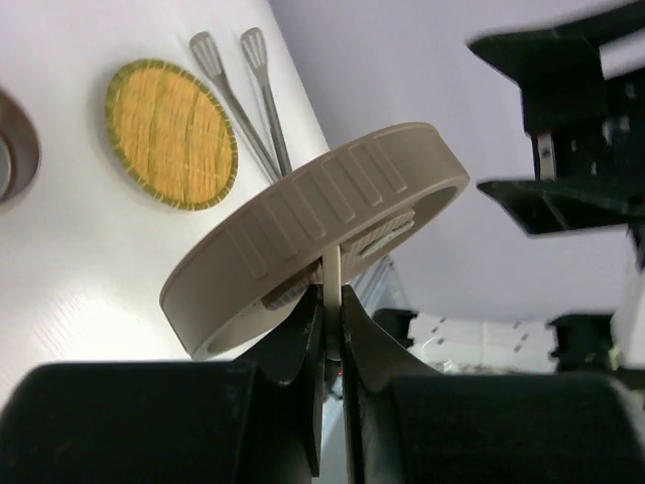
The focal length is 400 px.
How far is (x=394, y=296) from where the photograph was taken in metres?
0.921

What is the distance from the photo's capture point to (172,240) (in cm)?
45.0

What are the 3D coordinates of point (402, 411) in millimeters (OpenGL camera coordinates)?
(6, -14, -32)

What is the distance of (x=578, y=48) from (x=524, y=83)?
0.133ft

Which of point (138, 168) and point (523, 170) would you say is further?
point (523, 170)

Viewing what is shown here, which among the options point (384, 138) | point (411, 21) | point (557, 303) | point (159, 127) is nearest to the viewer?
point (384, 138)

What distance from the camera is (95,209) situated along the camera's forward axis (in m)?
0.382

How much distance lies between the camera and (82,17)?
15.78 inches

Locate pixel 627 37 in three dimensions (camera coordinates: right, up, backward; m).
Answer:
(0.177, 0.121, -0.231)

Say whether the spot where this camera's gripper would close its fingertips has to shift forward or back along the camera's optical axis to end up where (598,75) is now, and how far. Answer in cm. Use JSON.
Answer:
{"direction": "forward", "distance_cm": 10.7}

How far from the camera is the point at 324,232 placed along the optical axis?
9.1 cm

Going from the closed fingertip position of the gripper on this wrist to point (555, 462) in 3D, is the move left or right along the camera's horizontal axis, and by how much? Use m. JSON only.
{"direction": "right", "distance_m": 0.016}

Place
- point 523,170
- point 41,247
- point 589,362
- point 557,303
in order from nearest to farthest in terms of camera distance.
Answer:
point 41,247
point 589,362
point 523,170
point 557,303

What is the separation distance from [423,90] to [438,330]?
422 millimetres

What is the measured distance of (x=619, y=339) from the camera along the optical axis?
455 mm

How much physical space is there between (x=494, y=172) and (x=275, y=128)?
1.344ft

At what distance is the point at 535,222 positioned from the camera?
0.264 m

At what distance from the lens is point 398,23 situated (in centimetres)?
66.6

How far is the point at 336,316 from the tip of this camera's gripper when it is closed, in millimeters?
36

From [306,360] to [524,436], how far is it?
53 millimetres

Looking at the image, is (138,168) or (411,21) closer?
(138,168)

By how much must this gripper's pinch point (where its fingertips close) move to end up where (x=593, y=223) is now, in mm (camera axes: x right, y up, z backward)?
(167, 31, -97)

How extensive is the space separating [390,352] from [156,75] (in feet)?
1.551

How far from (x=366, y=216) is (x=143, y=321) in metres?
0.383

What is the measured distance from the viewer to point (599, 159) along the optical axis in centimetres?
26.0

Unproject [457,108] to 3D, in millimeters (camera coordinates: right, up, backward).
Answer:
(231, 239, -698)

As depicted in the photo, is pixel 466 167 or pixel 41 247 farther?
pixel 466 167
